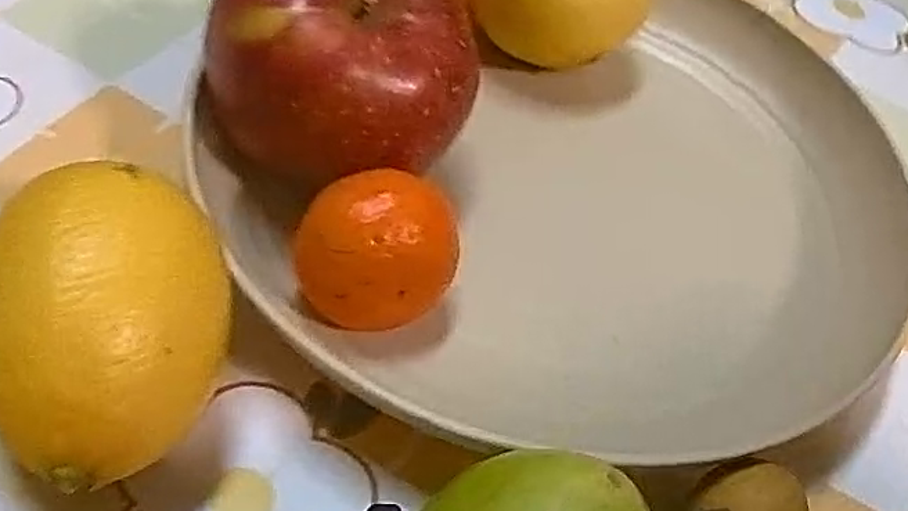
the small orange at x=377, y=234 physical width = 36 mm
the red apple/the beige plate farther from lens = the beige plate
